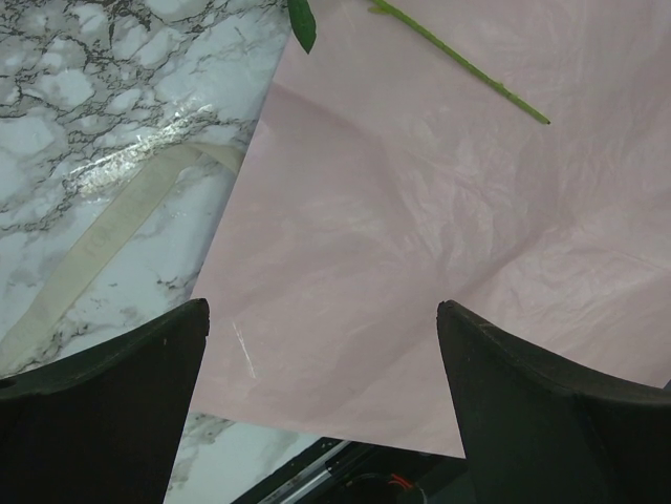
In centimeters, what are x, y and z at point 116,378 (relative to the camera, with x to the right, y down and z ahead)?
(-4.8, 2.7, 8.9)

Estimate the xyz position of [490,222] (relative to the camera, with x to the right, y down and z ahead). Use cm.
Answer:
(14.2, -3.3, 38.3)

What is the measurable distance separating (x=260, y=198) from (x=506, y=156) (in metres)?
0.22

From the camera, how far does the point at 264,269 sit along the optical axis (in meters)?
0.34

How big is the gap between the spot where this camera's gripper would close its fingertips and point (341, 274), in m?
0.21

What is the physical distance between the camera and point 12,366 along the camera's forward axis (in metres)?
0.31

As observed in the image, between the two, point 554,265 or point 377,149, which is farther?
point 554,265

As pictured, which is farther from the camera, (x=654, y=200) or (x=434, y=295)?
(x=654, y=200)

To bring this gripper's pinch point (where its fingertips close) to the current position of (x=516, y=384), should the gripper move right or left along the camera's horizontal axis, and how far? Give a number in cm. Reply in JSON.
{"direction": "right", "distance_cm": 4.3}

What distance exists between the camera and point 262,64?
0.963 ft

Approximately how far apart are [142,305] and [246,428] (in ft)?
0.51

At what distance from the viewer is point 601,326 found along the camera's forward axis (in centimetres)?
44.2

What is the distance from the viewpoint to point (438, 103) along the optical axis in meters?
0.34

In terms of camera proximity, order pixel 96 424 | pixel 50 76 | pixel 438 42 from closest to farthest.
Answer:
pixel 96 424 → pixel 50 76 → pixel 438 42

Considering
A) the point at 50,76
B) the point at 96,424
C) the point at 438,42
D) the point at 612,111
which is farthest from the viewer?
the point at 612,111

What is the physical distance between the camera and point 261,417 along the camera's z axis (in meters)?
0.38

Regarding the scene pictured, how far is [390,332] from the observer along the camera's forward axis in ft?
1.28

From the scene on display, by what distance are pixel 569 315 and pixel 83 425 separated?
0.46 metres

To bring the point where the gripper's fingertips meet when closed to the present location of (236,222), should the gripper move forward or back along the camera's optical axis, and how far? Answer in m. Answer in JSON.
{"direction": "forward", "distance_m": 0.172}

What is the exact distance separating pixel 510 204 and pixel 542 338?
0.15 metres

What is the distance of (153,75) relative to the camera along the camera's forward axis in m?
0.28

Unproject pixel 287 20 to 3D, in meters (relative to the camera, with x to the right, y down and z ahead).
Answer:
(-0.036, -0.168, 0.289)

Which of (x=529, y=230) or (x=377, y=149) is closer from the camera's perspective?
(x=377, y=149)

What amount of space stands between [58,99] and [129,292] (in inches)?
5.60

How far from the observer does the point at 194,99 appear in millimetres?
289

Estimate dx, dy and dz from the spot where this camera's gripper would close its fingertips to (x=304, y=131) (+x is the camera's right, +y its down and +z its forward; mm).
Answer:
(-20, -115, 166)

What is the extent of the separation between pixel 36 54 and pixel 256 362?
27.3 centimetres
